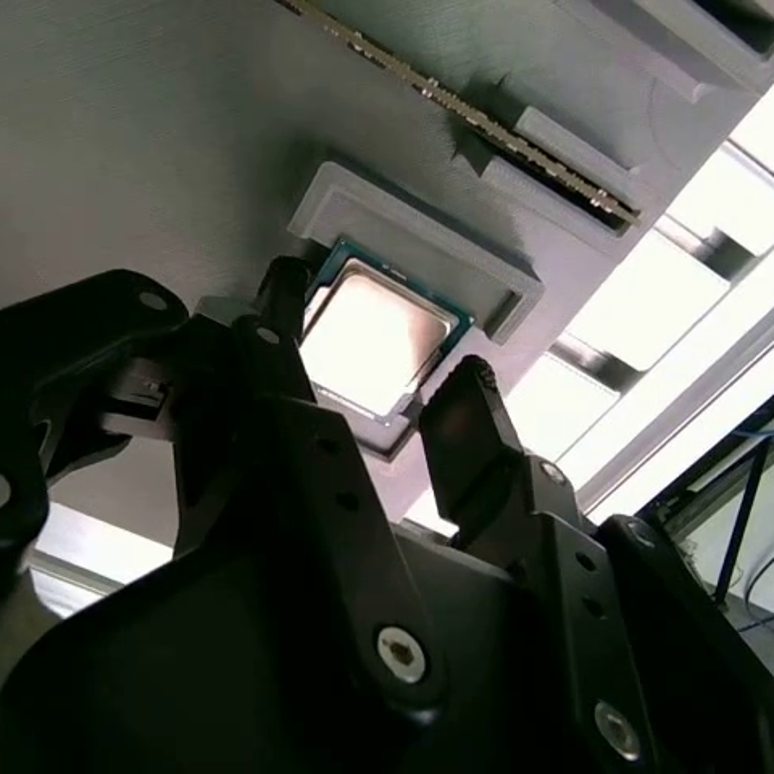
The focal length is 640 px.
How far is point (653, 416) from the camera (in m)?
0.185
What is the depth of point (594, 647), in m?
0.076
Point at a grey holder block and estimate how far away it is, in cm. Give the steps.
Position in the image: (342, 205)
Edges: (306, 192), (529, 311)
Size in pixels = sqrt((529 - 306)**2 + (311 - 192)**2) = 253 px
True size ~ 5.8 cm
Distance from the camera = focal length * true size / size in pixels = 640 * 5.8 / 253 = 14.7 cm
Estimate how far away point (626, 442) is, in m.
0.190
